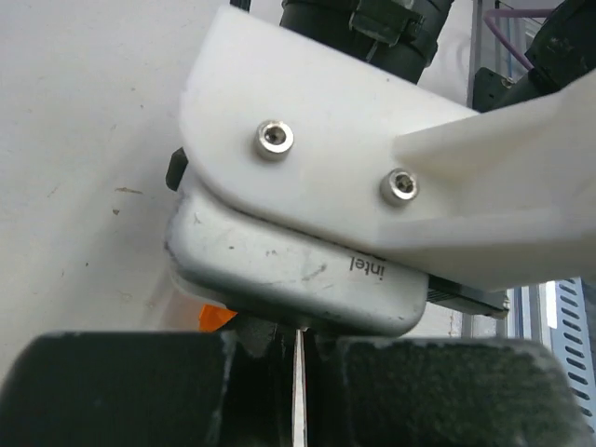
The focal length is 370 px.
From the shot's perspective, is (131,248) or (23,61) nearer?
(131,248)

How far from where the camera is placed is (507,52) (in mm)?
471

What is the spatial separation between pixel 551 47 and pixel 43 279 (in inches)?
15.03

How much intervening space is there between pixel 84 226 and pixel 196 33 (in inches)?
7.68

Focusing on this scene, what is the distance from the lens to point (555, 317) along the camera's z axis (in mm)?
287

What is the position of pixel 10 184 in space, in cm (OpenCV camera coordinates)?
(-16.4, -2.4, 20.5)

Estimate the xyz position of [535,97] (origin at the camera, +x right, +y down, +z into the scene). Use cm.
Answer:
(20.7, -11.3, 31.5)

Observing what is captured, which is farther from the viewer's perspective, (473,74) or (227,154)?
(473,74)

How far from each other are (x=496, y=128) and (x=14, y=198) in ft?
0.79

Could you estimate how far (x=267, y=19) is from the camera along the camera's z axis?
0.34 meters

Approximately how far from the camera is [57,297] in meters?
0.19

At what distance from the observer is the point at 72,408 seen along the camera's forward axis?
1.18 inches

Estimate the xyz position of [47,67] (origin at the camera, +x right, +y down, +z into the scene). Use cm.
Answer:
(-17.2, -11.0, 24.8)

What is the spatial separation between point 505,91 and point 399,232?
0.45m

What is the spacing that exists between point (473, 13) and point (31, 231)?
56.8 centimetres

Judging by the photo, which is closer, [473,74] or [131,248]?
[131,248]

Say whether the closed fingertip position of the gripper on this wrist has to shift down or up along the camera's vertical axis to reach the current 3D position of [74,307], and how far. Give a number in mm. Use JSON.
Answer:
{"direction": "down", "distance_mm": 24}

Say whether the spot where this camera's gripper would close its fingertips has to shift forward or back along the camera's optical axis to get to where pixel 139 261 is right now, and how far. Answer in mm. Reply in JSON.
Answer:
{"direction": "forward", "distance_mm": 59}

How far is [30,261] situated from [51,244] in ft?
0.04

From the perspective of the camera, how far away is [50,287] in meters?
0.19

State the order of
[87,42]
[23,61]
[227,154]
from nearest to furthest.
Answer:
[227,154] < [23,61] < [87,42]

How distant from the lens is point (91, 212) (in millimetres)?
212

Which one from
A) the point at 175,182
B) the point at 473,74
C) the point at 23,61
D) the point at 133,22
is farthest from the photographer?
the point at 473,74

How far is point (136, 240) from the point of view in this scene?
0.21 metres

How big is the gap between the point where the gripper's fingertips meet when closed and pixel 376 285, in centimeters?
9.8

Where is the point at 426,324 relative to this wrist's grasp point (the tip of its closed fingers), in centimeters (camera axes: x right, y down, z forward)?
(8.6, 4.8, 9.7)

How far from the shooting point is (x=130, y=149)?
0.784 ft
